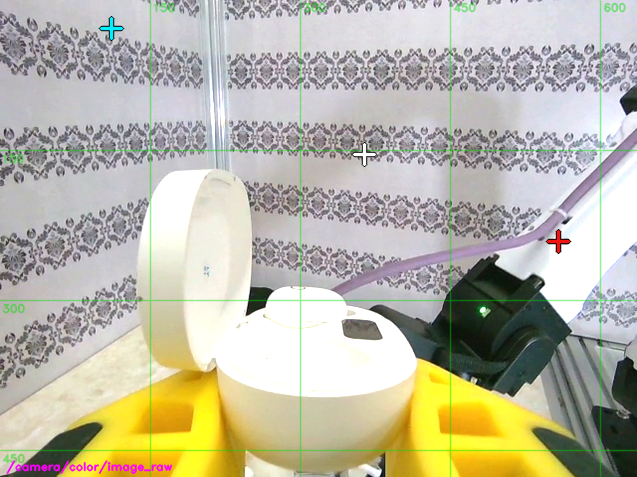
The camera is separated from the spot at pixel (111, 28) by 24.2 in.
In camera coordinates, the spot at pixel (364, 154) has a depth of 30.9 in.
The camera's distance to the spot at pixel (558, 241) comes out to 11.6 in.
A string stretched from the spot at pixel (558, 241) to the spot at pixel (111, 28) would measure 27.1 in.
